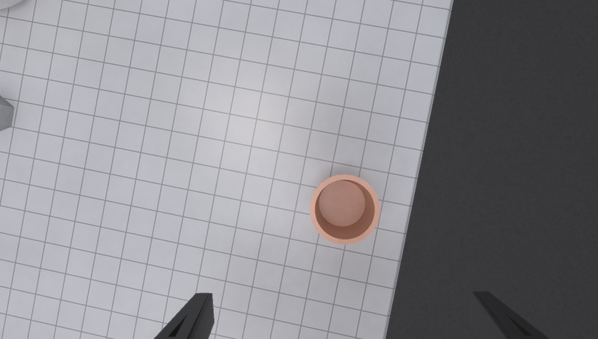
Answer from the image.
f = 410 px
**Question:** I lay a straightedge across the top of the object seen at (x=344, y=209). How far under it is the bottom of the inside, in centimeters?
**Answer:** 3

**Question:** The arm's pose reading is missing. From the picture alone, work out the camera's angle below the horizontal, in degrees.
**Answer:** 86

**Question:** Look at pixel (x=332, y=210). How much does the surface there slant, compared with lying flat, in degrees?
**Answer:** 0

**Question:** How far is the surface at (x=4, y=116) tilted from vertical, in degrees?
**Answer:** 0

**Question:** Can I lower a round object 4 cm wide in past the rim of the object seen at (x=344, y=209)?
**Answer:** no

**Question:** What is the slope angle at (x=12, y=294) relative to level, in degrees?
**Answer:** 0

